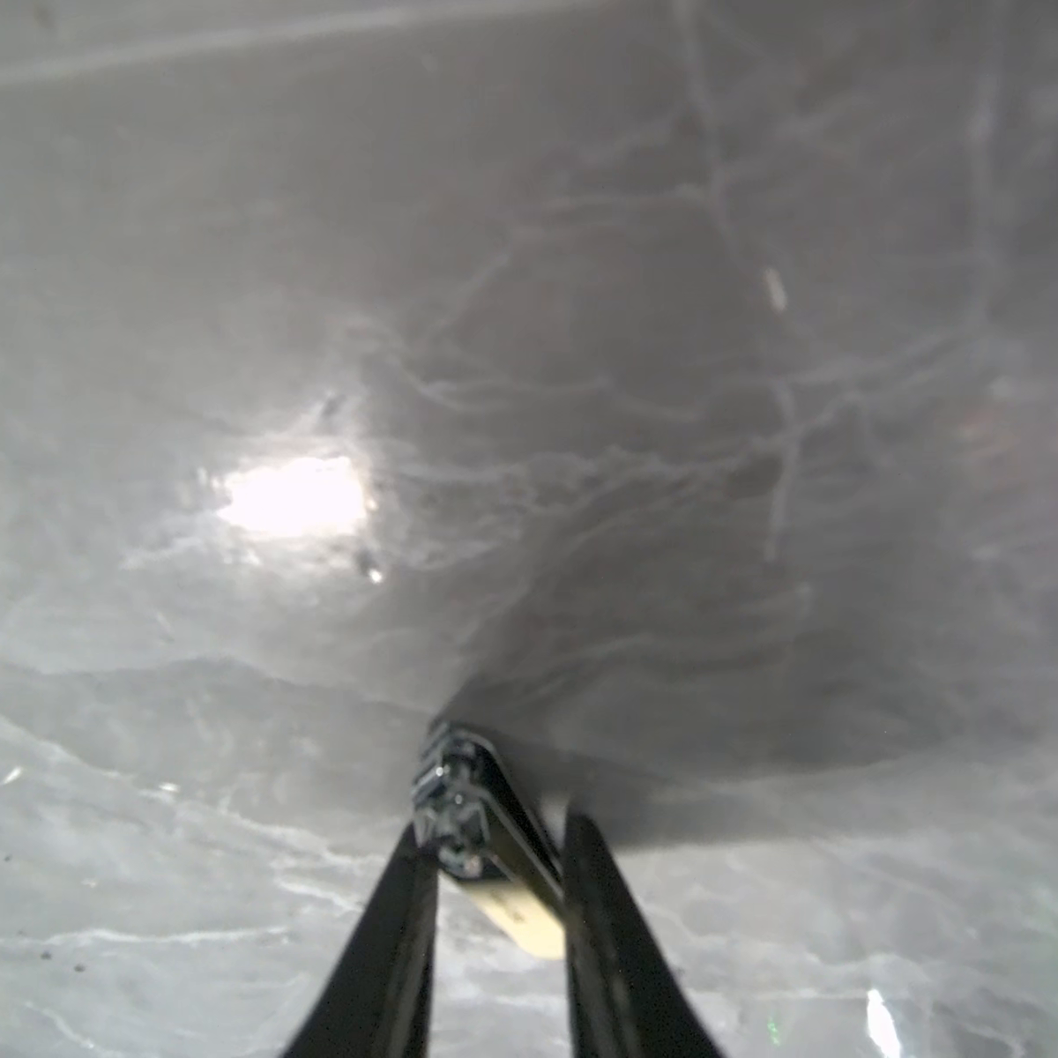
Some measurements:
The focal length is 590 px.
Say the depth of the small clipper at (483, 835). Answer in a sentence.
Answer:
Seen from the camera, the small clipper at (483, 835) lies at a depth of 3.4in.
